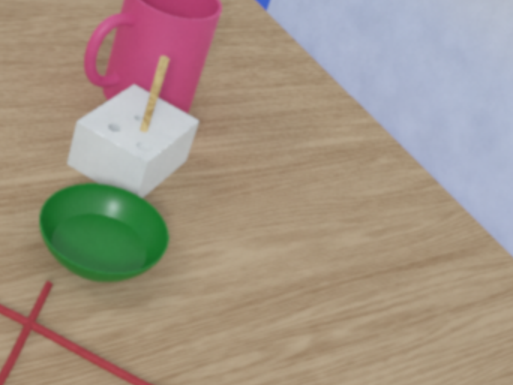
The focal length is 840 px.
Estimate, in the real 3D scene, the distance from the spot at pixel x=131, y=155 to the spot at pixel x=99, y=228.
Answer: approximately 5.8 cm
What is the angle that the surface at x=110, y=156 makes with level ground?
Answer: approximately 90 degrees
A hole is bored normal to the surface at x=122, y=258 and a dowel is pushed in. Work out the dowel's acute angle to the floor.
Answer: approximately 90 degrees
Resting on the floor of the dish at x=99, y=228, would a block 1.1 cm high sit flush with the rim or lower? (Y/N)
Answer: Y
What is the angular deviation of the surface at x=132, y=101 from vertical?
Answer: approximately 90 degrees
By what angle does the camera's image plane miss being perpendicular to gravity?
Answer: approximately 54 degrees
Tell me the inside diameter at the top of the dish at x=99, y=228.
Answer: approximately 8.6 cm
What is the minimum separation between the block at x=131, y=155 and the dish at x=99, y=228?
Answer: approximately 1.5 cm
